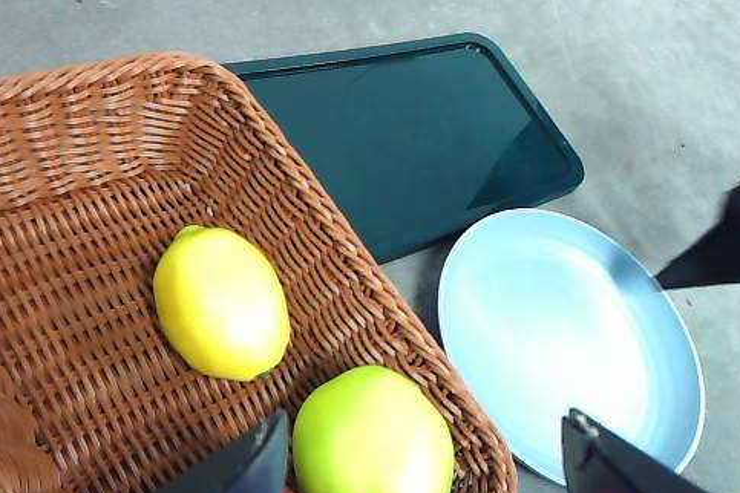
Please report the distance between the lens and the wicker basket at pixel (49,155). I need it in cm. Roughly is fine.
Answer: 34 cm.
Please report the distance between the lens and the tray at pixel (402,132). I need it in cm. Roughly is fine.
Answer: 49 cm.
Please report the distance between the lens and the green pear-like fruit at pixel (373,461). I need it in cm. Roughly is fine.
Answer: 28 cm.
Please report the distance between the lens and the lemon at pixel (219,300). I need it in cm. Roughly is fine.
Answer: 30 cm.
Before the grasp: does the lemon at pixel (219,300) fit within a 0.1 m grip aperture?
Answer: Yes.
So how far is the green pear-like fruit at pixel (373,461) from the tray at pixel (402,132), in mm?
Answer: 279 mm.
